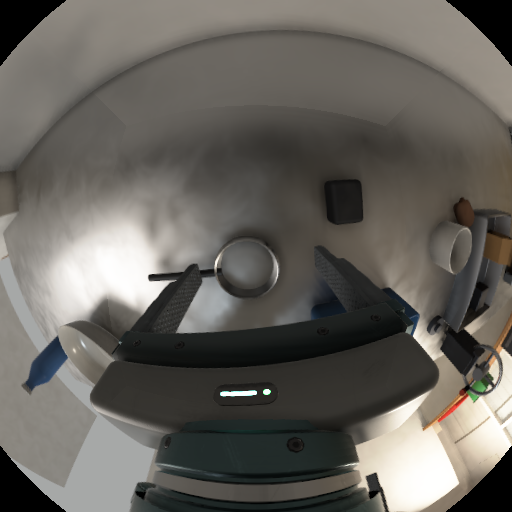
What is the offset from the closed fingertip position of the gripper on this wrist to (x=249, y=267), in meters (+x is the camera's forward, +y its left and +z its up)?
(0.030, 0.009, -0.004)

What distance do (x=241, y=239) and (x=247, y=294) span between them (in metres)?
0.075

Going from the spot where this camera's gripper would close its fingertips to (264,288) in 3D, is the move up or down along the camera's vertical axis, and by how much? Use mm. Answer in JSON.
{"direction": "down", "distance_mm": 31}

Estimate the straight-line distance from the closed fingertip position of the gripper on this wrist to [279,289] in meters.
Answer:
0.062

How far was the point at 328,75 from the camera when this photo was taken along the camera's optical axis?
0.155 m

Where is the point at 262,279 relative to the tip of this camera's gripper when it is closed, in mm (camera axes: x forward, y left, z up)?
(35, -8, -20)

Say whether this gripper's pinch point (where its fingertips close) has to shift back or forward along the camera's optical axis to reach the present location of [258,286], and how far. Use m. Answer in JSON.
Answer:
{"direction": "forward", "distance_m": 0.038}

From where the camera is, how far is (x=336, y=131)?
0.183 metres

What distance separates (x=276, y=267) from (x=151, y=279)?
0.529ft

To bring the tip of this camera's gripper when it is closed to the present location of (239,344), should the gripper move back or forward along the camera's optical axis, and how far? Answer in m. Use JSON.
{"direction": "back", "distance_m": 0.140}

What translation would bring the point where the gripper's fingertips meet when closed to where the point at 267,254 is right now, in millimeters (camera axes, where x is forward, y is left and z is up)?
(24, -13, 12)

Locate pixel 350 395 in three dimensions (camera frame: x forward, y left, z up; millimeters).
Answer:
(38, -26, -38)

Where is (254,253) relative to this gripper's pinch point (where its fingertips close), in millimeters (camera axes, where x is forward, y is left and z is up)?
(24, 2, 13)

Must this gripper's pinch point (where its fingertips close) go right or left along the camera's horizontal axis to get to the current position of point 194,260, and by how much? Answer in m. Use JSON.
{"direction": "left", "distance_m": 0.079}

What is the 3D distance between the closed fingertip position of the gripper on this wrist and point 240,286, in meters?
0.053

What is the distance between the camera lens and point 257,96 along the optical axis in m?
0.170

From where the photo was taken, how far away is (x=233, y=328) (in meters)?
0.273

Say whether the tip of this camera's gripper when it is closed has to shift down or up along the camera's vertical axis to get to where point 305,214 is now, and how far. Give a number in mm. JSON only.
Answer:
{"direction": "up", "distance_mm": 59}

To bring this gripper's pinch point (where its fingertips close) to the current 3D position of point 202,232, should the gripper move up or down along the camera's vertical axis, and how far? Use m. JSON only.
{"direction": "up", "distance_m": 0.038}
